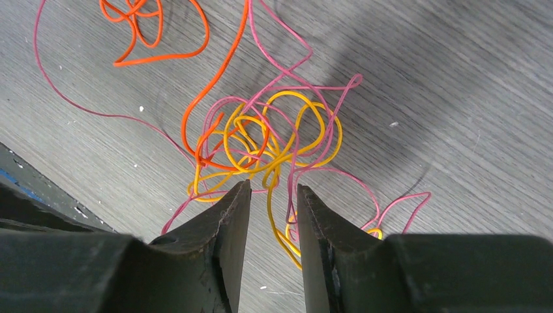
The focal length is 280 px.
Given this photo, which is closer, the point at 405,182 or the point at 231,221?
the point at 231,221

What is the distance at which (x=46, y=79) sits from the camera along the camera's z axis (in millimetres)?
237

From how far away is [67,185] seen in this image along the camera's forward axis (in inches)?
12.55

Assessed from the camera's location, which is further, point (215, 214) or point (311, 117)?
point (311, 117)

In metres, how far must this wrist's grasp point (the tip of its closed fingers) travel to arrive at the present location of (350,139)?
0.051

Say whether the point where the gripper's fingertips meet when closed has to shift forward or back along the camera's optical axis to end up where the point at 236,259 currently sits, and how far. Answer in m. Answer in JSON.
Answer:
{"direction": "back", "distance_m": 0.047}

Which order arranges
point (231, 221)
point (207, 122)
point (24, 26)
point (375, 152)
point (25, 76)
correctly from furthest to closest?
point (25, 76) > point (24, 26) > point (207, 122) > point (375, 152) > point (231, 221)

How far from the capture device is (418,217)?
6.36 inches

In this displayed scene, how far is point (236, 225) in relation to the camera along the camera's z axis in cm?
10.0

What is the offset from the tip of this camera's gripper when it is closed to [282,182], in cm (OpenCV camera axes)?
(0.6, 0.0, 4.0)

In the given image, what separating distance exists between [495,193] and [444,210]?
0.025m

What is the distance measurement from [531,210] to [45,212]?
232 mm

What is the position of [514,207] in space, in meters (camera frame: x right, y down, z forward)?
(0.117, 0.025, 0.138)

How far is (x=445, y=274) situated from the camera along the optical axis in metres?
0.032

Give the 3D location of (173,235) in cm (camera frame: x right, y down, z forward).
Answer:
(-2.9, 2.2, 7.9)

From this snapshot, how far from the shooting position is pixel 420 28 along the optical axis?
11.8cm

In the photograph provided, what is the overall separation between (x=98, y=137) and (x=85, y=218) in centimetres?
15.2

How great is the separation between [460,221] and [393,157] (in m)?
0.052

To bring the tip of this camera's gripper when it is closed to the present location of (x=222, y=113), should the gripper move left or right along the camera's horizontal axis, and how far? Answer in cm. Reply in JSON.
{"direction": "left", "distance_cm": 3.2}

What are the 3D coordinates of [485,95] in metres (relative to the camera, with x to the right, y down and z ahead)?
(0.089, -0.027, 0.120)

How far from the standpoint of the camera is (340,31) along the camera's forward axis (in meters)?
0.130

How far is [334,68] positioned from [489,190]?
0.098 metres

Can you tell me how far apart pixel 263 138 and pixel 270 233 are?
83 mm

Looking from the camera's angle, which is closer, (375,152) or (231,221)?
(231,221)

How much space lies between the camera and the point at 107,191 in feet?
0.951

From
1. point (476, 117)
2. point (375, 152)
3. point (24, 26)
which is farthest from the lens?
point (24, 26)

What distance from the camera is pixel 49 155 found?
0.301 metres
